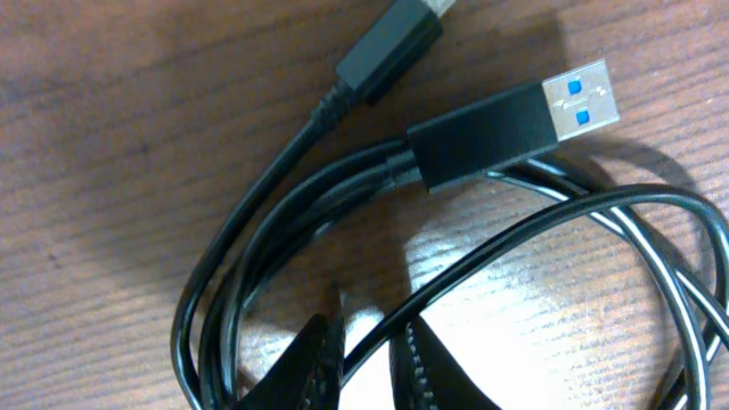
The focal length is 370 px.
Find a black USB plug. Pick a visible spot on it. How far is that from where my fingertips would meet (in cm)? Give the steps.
Where the fingertips would meet: at (363, 336), depth ≈ 9.5 cm
Black USB plug: at (509, 126), depth ≈ 7.4 cm
Ahead = object depth - fingertip depth = 7.4 - 9.5 = -2.1 cm
Right of the fingertips ≈ 2.9 cm
Down from the fingertips ≈ -4.9 cm
Straight-line distance = √(ahead² + right² + down²) = √((-2.1)² + 2.9² + (-4.9)²) = 6.1 cm
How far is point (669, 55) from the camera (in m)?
0.082
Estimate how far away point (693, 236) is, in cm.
9.5
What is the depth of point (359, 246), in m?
0.092
